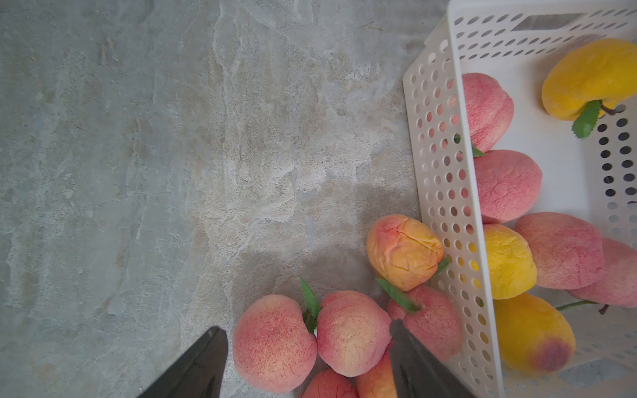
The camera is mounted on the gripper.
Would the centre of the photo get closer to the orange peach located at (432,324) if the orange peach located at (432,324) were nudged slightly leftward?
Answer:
yes
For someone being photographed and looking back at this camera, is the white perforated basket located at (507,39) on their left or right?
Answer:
left
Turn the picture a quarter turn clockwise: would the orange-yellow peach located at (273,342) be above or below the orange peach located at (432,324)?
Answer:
above
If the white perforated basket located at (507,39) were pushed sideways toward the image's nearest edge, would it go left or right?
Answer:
right
